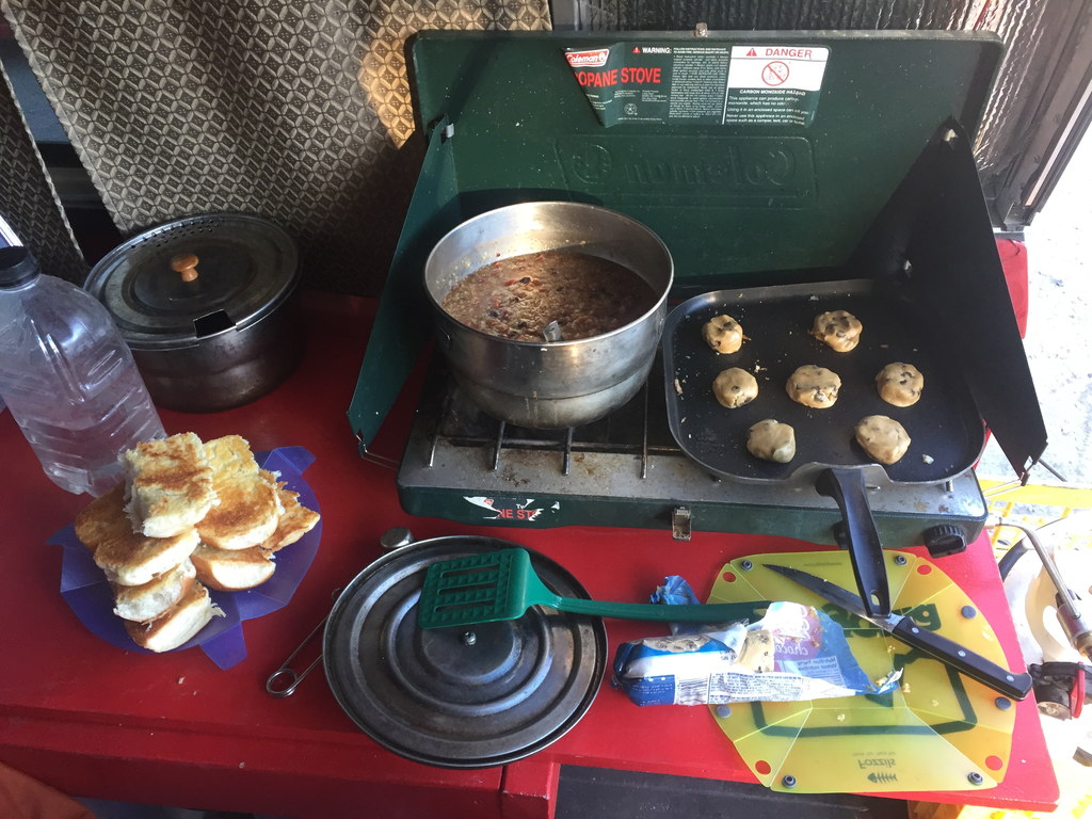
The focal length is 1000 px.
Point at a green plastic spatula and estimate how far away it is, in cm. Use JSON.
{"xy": [526, 589], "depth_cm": 80.4}
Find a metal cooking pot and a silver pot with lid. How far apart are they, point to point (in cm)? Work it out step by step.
Metal cooking pot: at (549, 364), depth ≈ 82.7 cm
Silver pot with lid: at (207, 307), depth ≈ 97.2 cm
Gap across the image ≈ 33.8 cm
Depth gap = 97.2 - 82.7 = 14.5 cm
Straight-line distance = sqrt(gap across the image^2 + depth gap^2) = sqrt(33.8^2 + 14.5^2) = 36.8 cm
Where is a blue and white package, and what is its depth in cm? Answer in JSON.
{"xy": [747, 663], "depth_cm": 80.8}
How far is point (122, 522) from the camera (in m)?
0.867
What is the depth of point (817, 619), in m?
0.837
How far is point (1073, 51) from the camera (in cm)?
90.0
